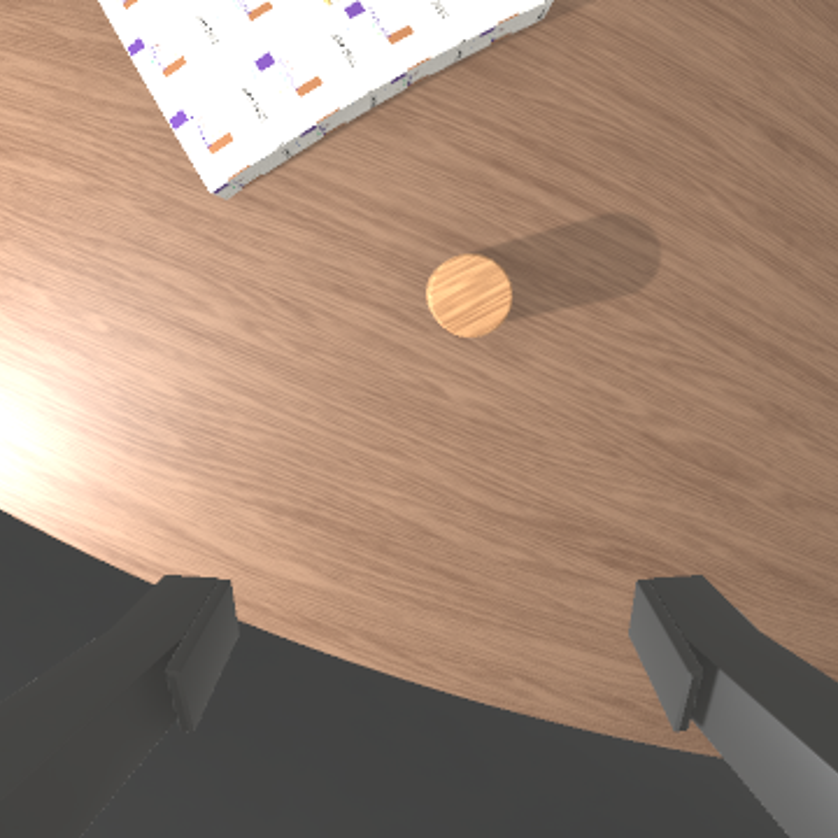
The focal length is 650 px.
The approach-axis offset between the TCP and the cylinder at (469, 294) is 10.7 in.
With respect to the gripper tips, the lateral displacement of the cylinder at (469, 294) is 0.8 in right.
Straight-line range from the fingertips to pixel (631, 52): 16.0 in.
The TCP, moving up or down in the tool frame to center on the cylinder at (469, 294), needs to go 1.1 in up.
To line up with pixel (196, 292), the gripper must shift left.
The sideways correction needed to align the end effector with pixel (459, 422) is 0.6 in right.
